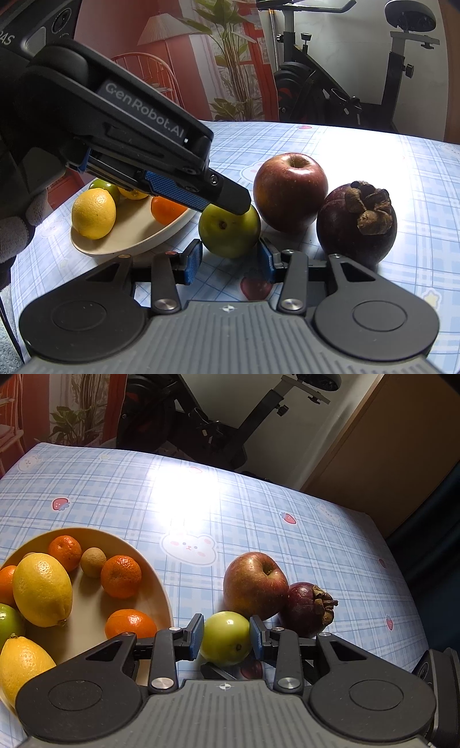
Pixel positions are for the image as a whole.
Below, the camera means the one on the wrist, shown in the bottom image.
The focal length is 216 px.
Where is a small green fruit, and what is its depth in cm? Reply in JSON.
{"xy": [226, 639], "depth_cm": 14.5}
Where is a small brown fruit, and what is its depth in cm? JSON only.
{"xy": [94, 562], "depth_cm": 16.6}
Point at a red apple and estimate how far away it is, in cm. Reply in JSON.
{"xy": [255, 585], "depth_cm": 17.9}
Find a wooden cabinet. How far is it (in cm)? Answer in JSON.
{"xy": [388, 454], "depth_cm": 37.8}
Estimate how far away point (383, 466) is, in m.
0.41
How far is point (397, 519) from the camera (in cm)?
49.2
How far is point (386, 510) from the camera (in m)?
0.49
